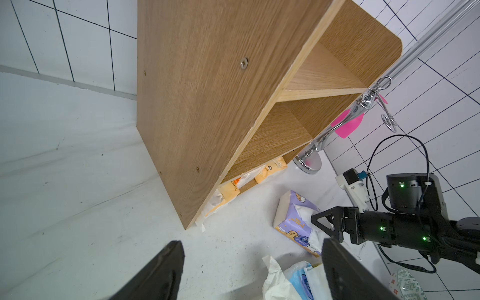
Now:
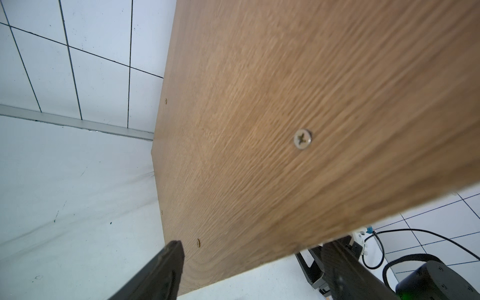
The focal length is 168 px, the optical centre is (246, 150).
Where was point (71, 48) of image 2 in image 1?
[58, 11]
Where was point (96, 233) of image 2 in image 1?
[90, 160]
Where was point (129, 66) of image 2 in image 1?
[108, 28]
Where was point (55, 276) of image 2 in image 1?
[60, 183]
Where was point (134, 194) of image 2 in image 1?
[121, 137]
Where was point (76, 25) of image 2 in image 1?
out of view
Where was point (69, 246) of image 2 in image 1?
[69, 166]
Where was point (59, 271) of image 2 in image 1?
[63, 181]
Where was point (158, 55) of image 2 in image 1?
[133, 17]
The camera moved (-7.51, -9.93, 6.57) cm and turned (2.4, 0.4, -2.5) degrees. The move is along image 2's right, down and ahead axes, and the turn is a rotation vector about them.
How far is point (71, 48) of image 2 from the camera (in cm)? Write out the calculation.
Same point in image 1: (58, 11)
Lens distortion: small, but non-square pixels can throw off triangulation
Estimated depth ≈ 26.4 cm
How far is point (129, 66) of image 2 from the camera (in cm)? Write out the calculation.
Same point in image 1: (108, 28)
Lens distortion: small, but non-square pixels can throw off triangulation
Estimated depth ≈ 30.2 cm
